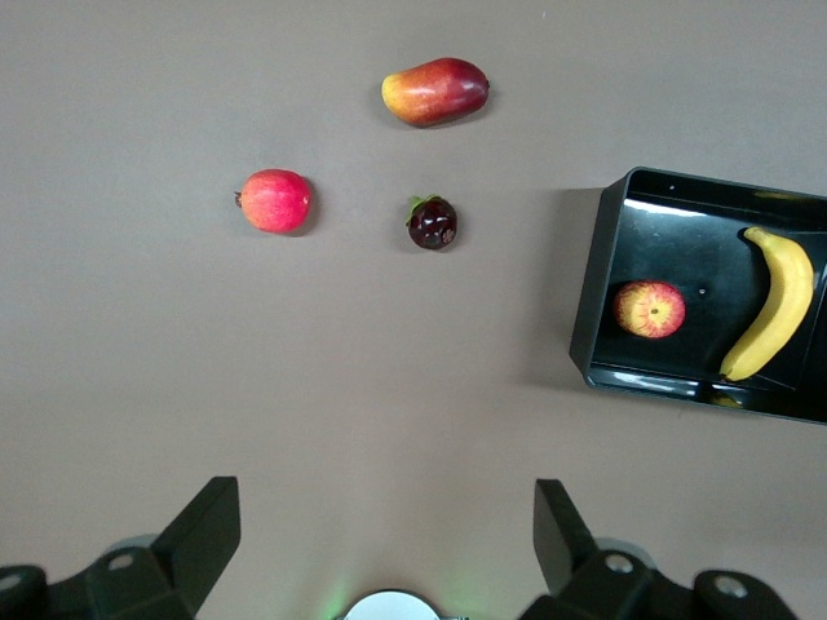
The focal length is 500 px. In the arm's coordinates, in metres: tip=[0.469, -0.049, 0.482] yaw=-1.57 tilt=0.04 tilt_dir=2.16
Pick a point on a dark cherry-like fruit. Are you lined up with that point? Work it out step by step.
Dark cherry-like fruit: at (432, 224)
Going straight down, the gripper lands at: (421, 323)
Error right in the picture ≈ 0.016 m
Error up in the picture ≈ 0.122 m
Picture right, in the arm's axes = (cos(yaw), sin(yaw)) = (cos(-1.57), sin(-1.57)) = (0.001, -1.000)
Picture up, in the arm's axes = (-sin(yaw), cos(yaw)) = (1.000, 0.001)
Move = error right · picture right + error up · picture up = 0.016 · (0.001, -1.000) + 0.122 · (1.000, 0.001) = (0.122, -0.016) m
Target = tip + move = (0.469, -0.049) + (0.122, -0.016) = (0.591, -0.065) m
Distance to move = √(0.122² + (-0.016)²) = 0.123 m
Lined up (within 0.02 m)? 0.123 ≥ 0.02, so no
